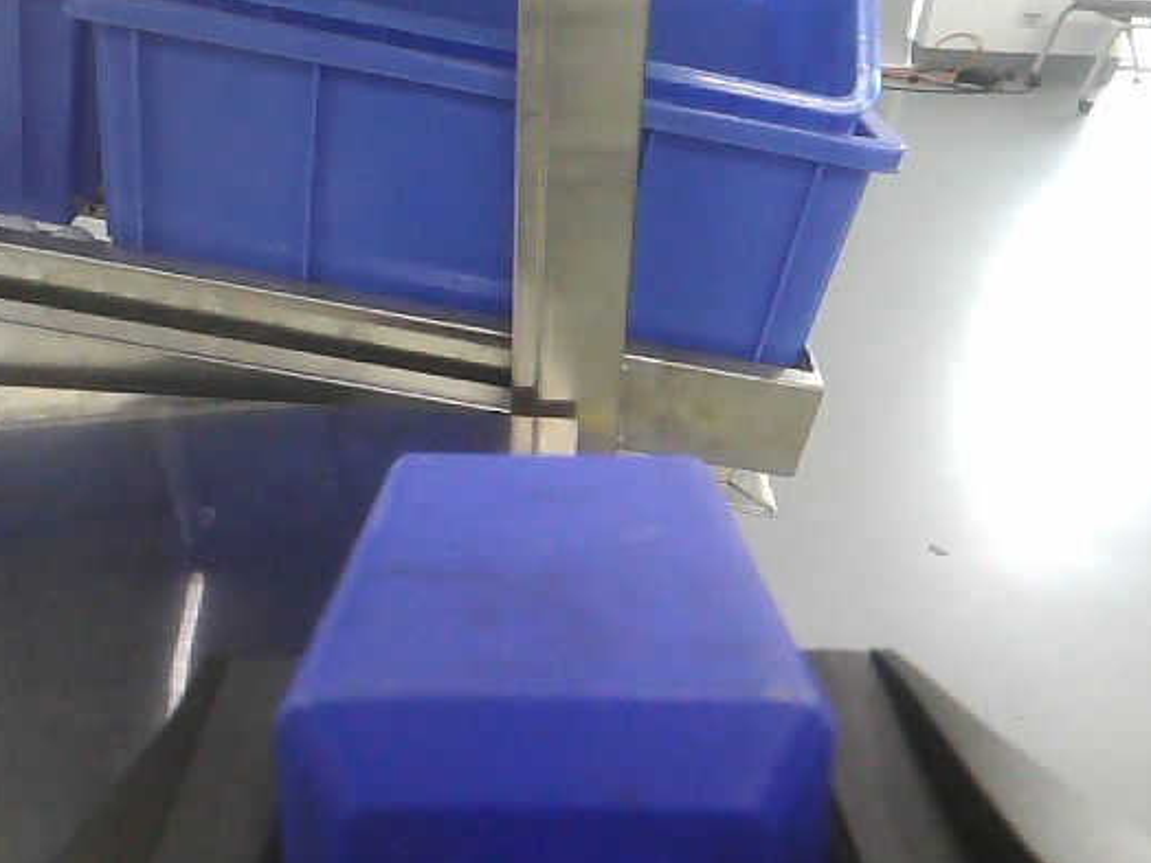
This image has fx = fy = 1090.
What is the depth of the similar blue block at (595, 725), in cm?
7.7
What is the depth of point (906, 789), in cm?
9.0
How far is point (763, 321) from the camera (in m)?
0.66
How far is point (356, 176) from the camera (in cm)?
62.9
